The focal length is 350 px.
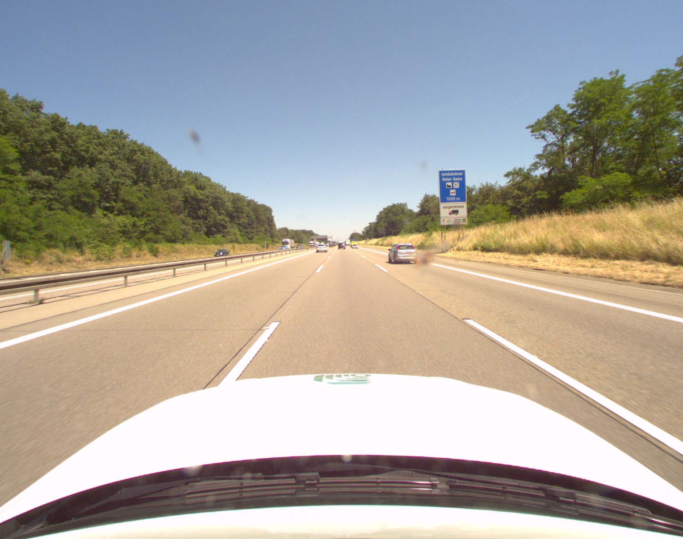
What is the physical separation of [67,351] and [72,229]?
1719 inches

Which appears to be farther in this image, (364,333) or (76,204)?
(76,204)

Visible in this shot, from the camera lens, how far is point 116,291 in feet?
39.7

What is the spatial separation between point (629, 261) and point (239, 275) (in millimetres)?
17020

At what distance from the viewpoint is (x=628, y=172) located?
36666 millimetres

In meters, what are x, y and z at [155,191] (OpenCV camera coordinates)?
(-38.36, -15.89, 71.36)

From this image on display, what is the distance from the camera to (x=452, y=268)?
19.8 metres

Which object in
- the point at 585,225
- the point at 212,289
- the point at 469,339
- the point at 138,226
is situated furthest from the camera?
the point at 138,226

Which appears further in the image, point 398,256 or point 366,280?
point 398,256

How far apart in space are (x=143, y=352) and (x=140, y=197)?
71.4 m

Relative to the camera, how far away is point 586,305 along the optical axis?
8.35m

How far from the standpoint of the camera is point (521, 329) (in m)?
6.12

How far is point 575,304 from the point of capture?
331 inches

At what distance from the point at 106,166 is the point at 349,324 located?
73253mm

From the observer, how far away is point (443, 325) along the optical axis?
6521mm

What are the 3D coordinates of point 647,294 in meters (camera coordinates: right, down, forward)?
(8.30, 0.65, 9.79)

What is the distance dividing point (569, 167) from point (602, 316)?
54701mm

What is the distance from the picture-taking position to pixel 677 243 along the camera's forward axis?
42.8 ft

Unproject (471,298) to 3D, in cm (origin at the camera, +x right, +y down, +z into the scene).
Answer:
(342, 73, 947)

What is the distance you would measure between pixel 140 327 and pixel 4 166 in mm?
48483

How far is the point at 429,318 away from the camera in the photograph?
7.19m

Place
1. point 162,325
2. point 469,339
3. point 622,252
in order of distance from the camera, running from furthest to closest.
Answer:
point 622,252, point 162,325, point 469,339

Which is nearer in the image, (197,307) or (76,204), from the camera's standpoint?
(197,307)
